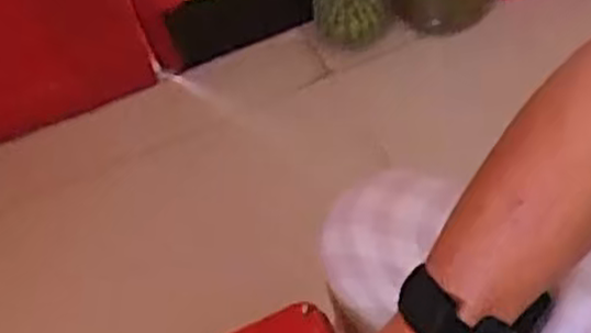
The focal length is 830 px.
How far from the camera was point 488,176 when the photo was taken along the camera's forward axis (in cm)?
40.7

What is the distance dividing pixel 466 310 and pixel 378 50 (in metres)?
1.09

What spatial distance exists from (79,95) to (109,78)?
0.07 metres

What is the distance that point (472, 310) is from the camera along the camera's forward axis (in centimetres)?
40.9

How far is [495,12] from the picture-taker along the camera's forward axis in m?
1.53

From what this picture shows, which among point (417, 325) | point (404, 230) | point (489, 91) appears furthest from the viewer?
point (489, 91)

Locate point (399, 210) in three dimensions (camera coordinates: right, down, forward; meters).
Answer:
(0.067, 0.028, 0.534)

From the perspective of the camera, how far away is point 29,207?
1.32m

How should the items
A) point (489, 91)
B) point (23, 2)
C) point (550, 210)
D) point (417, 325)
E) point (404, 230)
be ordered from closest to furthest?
1. point (550, 210)
2. point (417, 325)
3. point (404, 230)
4. point (23, 2)
5. point (489, 91)

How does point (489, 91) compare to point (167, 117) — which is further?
point (489, 91)

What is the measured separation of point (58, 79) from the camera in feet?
4.64

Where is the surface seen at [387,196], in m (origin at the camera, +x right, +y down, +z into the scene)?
(0.061, 0.019, 0.543)

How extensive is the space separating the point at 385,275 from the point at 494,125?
1176 mm

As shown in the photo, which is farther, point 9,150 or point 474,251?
point 9,150

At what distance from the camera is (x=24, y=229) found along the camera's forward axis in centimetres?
132.7

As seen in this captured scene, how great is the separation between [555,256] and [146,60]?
1090 mm

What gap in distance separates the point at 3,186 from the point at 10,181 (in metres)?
0.01

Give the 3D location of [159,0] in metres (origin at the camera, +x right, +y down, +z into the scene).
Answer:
(-0.211, -0.259, 1.299)

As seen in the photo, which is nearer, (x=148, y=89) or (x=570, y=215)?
(x=570, y=215)

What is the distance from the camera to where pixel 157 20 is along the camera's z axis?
1316 millimetres

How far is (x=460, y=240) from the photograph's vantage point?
417 millimetres

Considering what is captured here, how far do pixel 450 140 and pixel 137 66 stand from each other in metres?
0.61

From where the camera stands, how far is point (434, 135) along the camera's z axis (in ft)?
5.19
